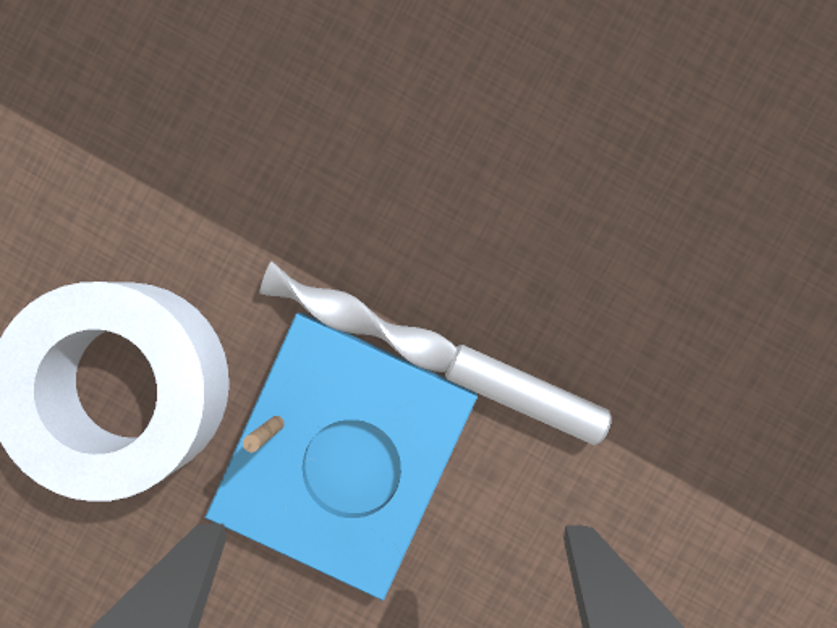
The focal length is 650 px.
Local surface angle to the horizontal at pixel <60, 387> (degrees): 90
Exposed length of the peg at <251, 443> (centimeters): 2.3
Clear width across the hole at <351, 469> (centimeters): 2.7
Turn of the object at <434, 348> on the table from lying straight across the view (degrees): 24
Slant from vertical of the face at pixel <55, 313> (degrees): 90
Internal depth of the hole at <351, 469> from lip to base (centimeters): 0.4
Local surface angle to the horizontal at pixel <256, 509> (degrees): 0
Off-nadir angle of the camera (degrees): 3
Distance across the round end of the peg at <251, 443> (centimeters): 0.4
